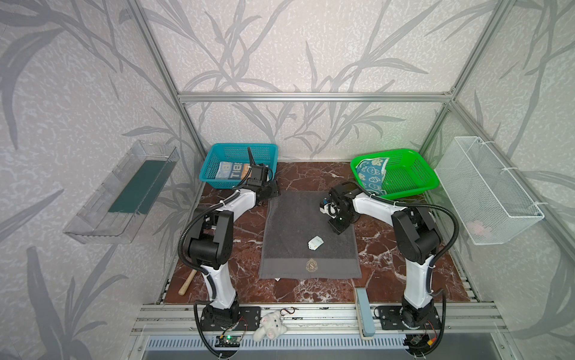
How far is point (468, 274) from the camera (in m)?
0.898
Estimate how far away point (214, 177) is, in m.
1.130
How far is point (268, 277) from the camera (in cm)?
84.0
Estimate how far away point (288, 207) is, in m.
1.031
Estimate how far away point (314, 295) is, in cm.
80.4
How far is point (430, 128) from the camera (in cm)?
111.7
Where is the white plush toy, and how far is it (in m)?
(272, 325), 0.707 m
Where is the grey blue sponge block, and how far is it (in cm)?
(367, 321), 69.8 cm
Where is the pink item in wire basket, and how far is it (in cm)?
(476, 227), 73.8 cm
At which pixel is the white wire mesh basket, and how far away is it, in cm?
(491, 203), 64.5 cm
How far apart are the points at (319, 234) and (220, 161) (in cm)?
67.3
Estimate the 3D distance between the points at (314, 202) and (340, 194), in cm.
25.0
